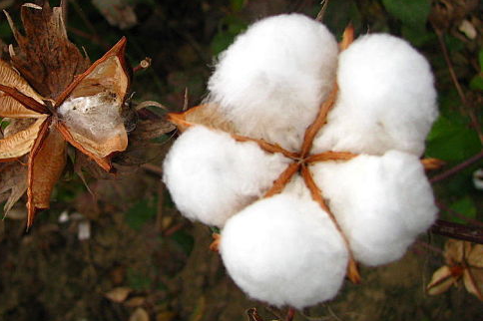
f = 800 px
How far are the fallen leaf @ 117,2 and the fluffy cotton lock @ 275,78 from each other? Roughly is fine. 18 cm.
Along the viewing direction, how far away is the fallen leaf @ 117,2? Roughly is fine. 42 cm.
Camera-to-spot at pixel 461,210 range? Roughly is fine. 36 cm.
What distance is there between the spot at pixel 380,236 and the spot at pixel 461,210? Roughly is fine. 15 cm.
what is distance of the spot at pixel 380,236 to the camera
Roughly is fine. 23 cm.
